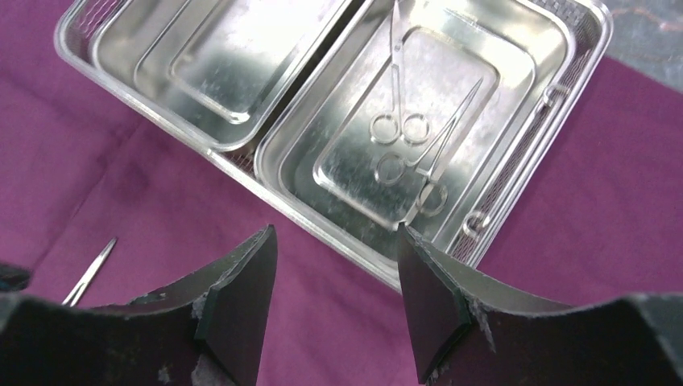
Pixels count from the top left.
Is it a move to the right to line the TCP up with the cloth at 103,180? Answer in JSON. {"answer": false}
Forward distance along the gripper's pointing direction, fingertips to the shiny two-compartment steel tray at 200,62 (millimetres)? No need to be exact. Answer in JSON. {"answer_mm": 213}
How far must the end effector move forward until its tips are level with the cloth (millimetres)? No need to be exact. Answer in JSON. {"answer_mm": 123}
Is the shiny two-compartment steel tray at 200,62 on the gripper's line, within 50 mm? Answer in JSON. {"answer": false}
